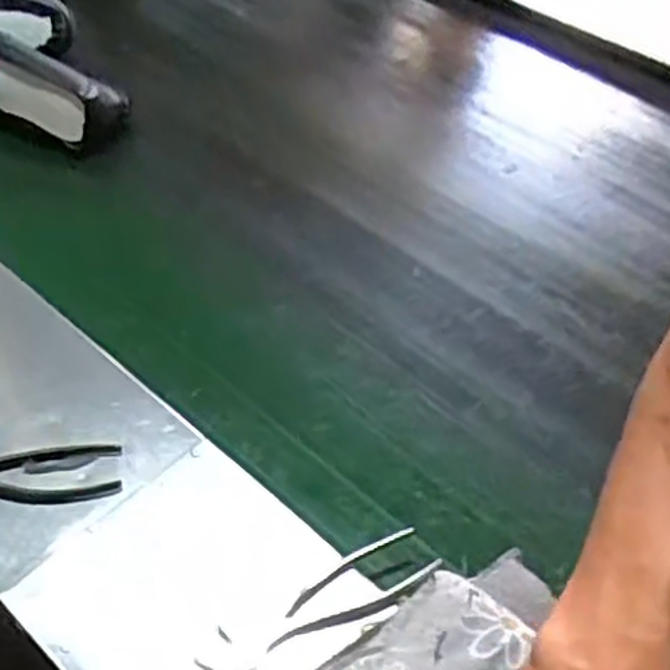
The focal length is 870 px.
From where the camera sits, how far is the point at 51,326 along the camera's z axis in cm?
82.5

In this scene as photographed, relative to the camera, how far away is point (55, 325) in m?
0.826

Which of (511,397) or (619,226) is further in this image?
(619,226)

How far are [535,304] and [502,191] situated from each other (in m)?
0.181

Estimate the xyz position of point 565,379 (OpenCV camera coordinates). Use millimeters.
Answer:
(206, 48, 854)

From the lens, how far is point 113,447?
2.401ft

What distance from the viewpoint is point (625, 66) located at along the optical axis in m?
1.153

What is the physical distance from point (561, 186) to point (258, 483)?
52.7 centimetres

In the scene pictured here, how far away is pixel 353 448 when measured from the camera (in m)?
0.788

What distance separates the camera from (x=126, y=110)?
106.1cm

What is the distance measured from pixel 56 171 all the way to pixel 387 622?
2.233 ft

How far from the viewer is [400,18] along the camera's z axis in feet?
4.355

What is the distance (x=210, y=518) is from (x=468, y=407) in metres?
0.271

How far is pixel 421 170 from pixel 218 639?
0.631 meters

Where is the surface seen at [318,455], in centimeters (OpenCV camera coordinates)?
(-1.6, 11.0, 77.7)

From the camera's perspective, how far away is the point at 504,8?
1.298 meters

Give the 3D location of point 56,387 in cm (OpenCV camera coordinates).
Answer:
(-26.0, 4.9, 78.7)

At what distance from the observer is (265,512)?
2.334 ft

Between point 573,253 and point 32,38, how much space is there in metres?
0.676
